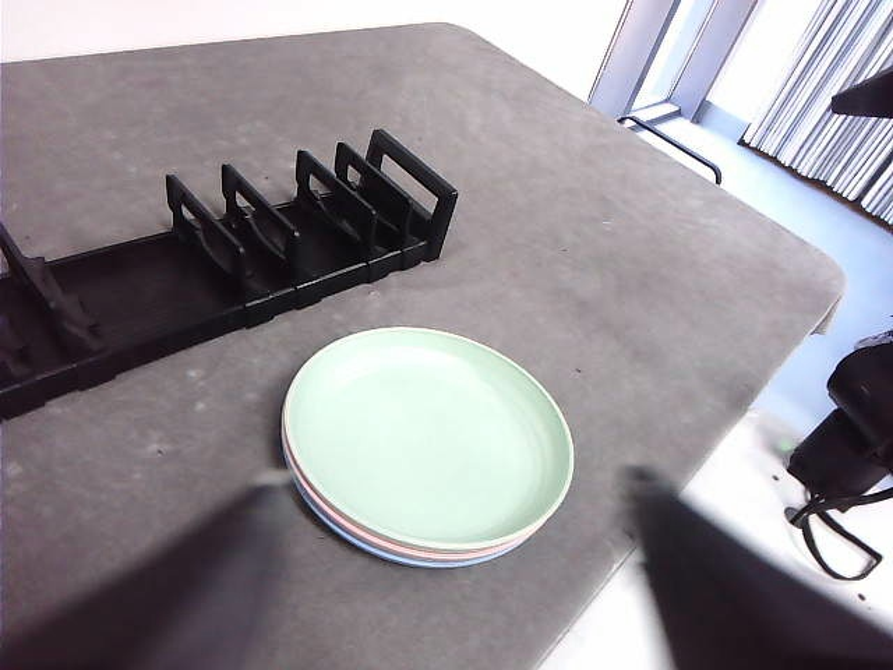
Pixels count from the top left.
For the fingertips to be even with the green plate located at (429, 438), the arm must advance 310 millimeters.
From the hand's current position, the green plate is to the left.
